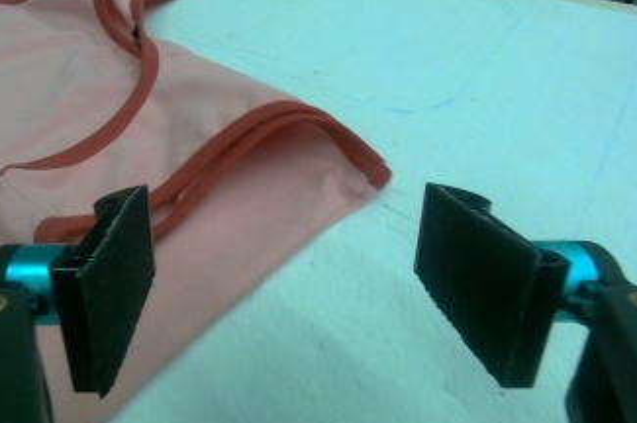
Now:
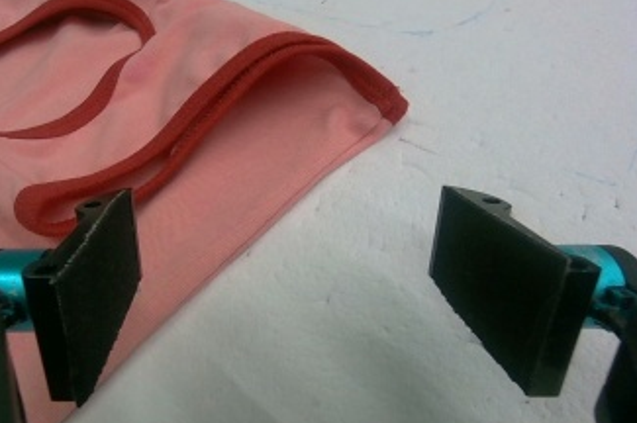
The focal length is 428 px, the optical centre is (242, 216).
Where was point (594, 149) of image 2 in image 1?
[543, 229]
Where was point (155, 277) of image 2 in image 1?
[162, 316]
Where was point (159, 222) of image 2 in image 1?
[168, 264]
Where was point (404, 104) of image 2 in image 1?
[388, 173]
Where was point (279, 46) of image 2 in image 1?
[283, 112]
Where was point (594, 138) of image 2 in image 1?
[543, 218]
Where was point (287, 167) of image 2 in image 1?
[284, 222]
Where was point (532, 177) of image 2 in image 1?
hidden
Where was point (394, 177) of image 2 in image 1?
[379, 239]
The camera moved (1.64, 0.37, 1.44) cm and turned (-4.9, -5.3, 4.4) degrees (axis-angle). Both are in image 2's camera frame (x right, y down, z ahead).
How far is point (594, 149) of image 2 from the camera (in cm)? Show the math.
Match in image 1: (543, 229)
Lens distortion: small
With the camera's turn undone = (543, 229) rotated by (4.9, 5.3, -4.4) degrees = (606, 165)
Disparity in y = 165 - 149 = 16 px
Pixels from centre = 165 - 216 = -51 px
Depth = (focal length * move down - pixels from centre * move ahead) / disparity = (428 * 0.37 - (-51) * 1.44) / 16 = (158.36 - (-73.44)) / 16 = 231.8 / 16 = 14.5 cm
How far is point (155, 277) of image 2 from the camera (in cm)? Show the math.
Match in image 1: (162, 316)
Lens distortion: small
With the camera's turn undone = (162, 316) rotated by (4.9, 5.3, -4.4) degrees = (210, 281)
Disparity in x = 210 - 155 = 55 px
Pixels from centre = 210 - 242 = -32 px
Depth = (focal length * move right - pixels from centre * move ahead) / disparity = (428 * 1.64 - (-32) * 1.44) / 55 = (701.92 - (-46.08)) / 55 = 748 / 55 = 13.6 cm
